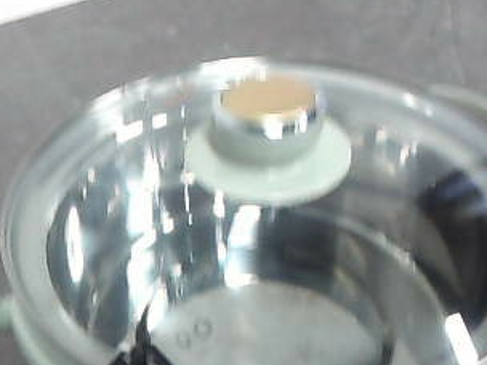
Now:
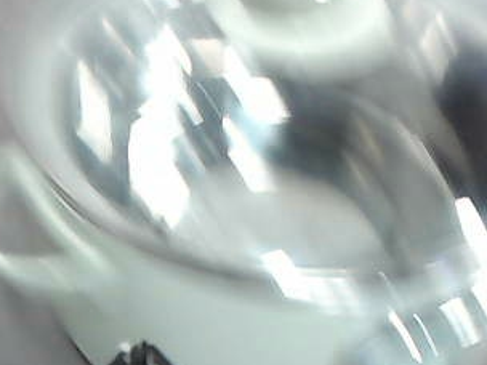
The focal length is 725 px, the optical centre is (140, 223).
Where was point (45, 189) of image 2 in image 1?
[38, 340]
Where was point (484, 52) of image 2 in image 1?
[455, 178]
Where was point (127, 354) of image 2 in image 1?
on the gripper
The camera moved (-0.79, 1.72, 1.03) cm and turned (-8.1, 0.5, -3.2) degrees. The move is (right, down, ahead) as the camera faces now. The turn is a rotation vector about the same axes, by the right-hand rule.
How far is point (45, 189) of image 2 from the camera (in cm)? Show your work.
Same point in image 1: (38, 340)
Lens distortion: small
With the camera's turn undone = (38, 340) rotated by (8.1, -0.5, 3.2) degrees = (29, 231)
Disparity in y = 231 - 189 = 42 px
Pixels from centre = 231 - 223 = 8 px
Depth = (focal length * move down - pixels from centre * move ahead) / disparity = (725 * 1.72 - 8 * 1.03) / 42 = (1247 - 8.24) / 42 = 1238.76 / 42 = 29.5 cm
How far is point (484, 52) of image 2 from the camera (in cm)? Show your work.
Same point in image 1: (455, 178)
Lens distortion: small
With the camera's turn undone = (455, 178) rotated by (8.1, -0.5, 3.2) degrees = (458, 92)
Disparity in y = 92 - 52 = 40 px
Pixels from centre = 92 - 223 = -131 px
Depth = (focal length * move down - pixels from centre * move ahead) / disparity = (725 * 1.72 - (-131) * 1.03) / 40 = (1247 - (-134.93)) / 40 = 1381.93 / 40 = 34.5 cm
